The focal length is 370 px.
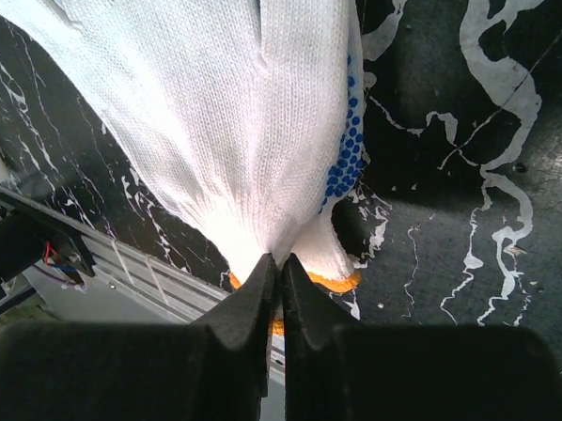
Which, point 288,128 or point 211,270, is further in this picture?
point 211,270

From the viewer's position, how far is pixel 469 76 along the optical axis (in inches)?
4.30

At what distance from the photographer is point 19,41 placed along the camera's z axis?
0.240m

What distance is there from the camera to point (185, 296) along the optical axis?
1.091 feet

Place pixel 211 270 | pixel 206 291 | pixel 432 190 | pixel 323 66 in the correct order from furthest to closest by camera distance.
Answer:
pixel 206 291 → pixel 211 270 → pixel 432 190 → pixel 323 66

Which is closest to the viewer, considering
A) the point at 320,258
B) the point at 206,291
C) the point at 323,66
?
the point at 323,66

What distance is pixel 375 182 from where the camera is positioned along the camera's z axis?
15.0 cm

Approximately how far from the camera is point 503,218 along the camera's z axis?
0.421 feet

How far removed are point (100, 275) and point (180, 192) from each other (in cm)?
31.9

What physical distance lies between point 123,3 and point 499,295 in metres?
0.188

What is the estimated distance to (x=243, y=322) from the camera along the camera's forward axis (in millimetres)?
77

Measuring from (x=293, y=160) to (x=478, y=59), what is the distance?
0.210 ft

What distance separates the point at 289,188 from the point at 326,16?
0.056 meters

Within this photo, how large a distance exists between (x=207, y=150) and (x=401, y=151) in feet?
0.254

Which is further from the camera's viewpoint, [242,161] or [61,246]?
[61,246]

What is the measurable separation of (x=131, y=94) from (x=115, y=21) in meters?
0.029

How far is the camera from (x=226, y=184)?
15.4 centimetres

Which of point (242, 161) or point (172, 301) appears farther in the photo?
point (172, 301)

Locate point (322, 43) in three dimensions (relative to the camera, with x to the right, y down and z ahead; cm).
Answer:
(1.3, -5.1, 11.1)

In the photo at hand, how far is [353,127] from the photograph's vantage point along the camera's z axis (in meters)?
0.128

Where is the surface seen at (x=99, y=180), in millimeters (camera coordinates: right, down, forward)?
(-144, -23, 293)

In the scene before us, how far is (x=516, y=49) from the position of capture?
99mm

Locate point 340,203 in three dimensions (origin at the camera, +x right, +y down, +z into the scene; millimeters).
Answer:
(27, -3, 167)
